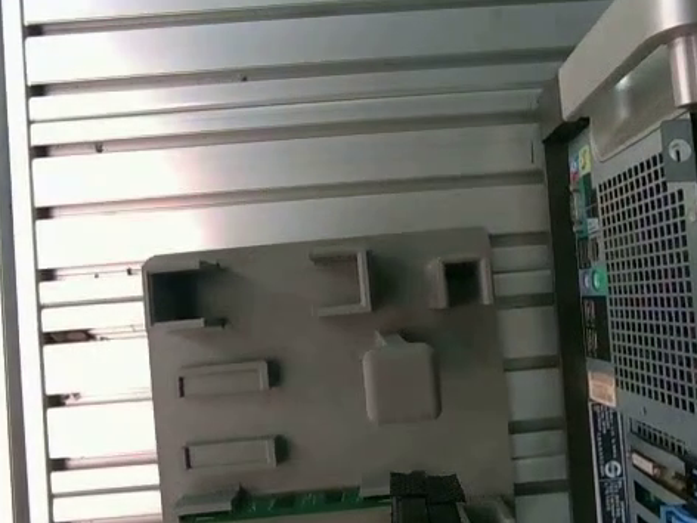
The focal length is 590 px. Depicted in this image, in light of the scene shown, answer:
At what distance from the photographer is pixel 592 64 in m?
0.271

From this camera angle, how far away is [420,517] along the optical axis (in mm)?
129

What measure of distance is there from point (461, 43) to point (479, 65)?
0.018 meters

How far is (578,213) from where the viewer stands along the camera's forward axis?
338 mm

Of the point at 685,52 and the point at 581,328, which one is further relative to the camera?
the point at 581,328

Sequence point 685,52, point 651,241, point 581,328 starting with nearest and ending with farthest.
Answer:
point 685,52, point 651,241, point 581,328

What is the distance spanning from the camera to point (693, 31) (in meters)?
0.209

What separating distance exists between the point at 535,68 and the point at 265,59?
176 mm

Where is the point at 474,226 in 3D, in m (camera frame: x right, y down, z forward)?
(0.080, -0.022, 0.368)

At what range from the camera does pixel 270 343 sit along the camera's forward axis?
1.195 feet

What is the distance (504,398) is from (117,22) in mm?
348

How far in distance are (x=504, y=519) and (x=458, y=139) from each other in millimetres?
232

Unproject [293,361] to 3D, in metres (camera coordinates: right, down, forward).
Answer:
(-0.034, 0.062, 0.363)

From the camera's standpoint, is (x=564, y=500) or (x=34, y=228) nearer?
(x=564, y=500)

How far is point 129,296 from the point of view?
381mm

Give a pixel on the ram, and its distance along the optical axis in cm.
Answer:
(299, 504), 34.3 cm

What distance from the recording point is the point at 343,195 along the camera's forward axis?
378 millimetres

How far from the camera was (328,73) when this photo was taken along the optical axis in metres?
0.383
